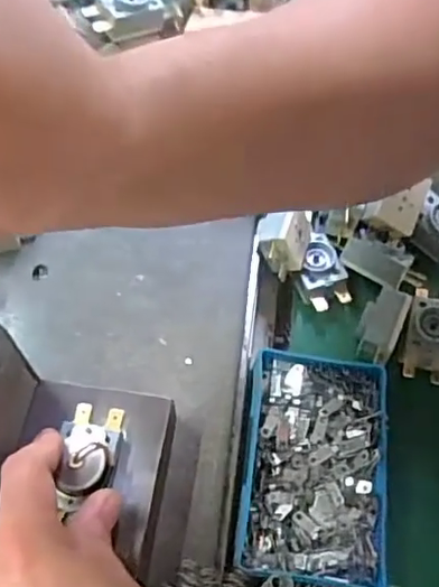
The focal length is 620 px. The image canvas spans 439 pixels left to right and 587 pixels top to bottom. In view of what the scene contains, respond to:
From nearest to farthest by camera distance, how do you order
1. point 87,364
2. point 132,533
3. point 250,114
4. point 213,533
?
point 250,114 → point 132,533 → point 213,533 → point 87,364

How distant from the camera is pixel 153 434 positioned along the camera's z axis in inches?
11.14

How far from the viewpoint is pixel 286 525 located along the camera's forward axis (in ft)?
0.984

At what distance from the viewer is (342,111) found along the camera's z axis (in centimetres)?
20.8

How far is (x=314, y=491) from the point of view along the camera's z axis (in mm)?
311

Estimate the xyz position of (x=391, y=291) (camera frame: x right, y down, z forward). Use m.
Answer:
(0.098, 0.000, 0.359)

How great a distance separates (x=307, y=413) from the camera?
326mm

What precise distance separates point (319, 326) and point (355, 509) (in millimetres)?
107

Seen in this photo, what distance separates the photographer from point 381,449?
311 millimetres

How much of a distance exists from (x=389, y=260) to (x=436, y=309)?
39mm

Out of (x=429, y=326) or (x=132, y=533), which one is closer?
(x=132, y=533)

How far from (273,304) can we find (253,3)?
0.219 metres

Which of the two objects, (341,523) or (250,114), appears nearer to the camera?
(250,114)

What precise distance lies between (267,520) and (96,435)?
0.313 feet

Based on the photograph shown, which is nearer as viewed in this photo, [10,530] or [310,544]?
[10,530]

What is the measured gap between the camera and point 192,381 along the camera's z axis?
1.055 ft

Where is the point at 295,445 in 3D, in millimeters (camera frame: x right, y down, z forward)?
(39, 79, 319)

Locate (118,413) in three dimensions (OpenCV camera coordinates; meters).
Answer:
(-0.047, 0.057, 0.286)

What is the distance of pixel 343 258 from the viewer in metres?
0.374

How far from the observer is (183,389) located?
12.53 inches

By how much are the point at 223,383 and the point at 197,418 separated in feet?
0.077

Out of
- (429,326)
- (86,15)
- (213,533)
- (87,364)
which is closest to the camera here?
(213,533)

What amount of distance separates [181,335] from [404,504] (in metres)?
0.186
